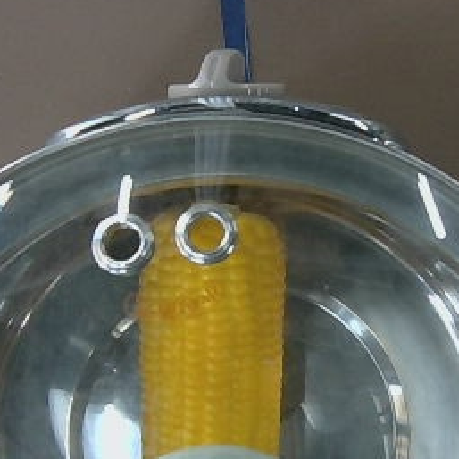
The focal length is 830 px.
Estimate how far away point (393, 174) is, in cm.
22.7
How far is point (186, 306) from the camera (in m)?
0.27
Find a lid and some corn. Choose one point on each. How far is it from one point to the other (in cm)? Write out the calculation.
Lid: at (220, 268), depth: about 26.5 cm
Corn: at (208, 317), depth: about 26.9 cm
Offset across the image: about 1.6 cm
Depth offset = 26.9 - 26.5 = 0.4 cm
Distance = sqrt(offset across the image^2 + depth offset^2) = sqrt(1.6^2 + 0.4^2) = 1.6 cm
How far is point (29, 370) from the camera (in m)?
0.29
